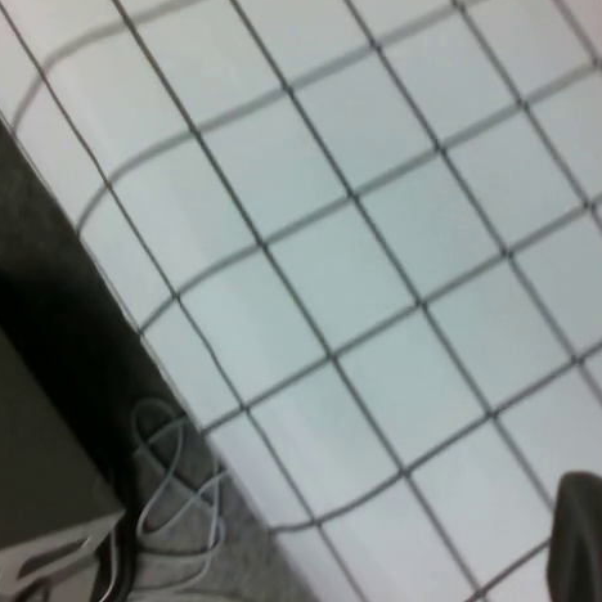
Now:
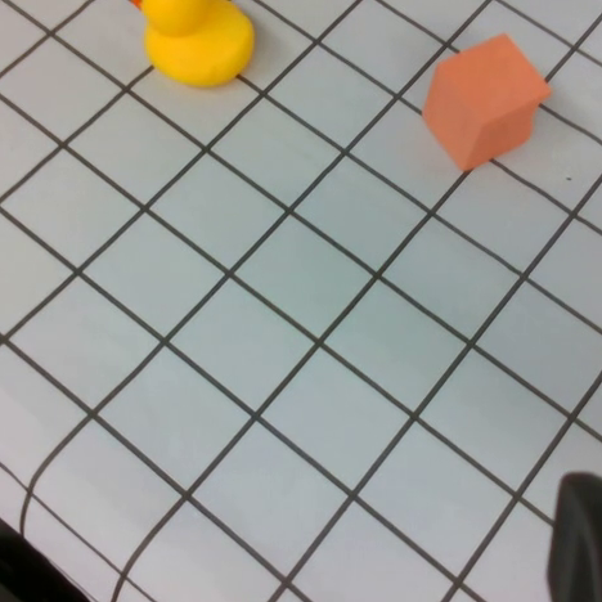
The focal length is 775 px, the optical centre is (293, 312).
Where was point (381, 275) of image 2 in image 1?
[526, 102]
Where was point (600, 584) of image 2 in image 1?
on the gripper
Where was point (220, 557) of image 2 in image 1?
[276, 312]
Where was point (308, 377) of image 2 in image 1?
[417, 175]
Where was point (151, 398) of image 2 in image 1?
[256, 135]
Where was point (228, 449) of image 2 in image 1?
[316, 215]
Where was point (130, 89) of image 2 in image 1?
out of view
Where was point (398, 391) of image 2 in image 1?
[500, 223]
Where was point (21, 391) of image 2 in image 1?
[128, 78]
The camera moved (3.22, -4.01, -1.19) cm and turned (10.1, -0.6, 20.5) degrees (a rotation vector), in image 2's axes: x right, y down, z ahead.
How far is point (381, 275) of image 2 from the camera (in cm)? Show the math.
Same point in image 1: (526, 102)
Lens distortion: small
With the camera's turn undone = (526, 102) rotated by (-10.1, 0.6, -20.5) degrees = (464, 174)
Disparity in y = 174 - 275 = -101 px
Pixels from centre = 174 - 312 = -138 px
Depth = (focal length · move down - pixels from centre · move ahead) / disparity = (775 · (-4.01) - (-138) · (-1.19)) / (-101) = (-3107.75 - 164.22) / (-101) = -3271.97 / (-101) = 32.4 cm
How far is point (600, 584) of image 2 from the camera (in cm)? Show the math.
Same point in image 1: it moves with the camera, so can't triangulate
Depth ≈ 8.4 cm
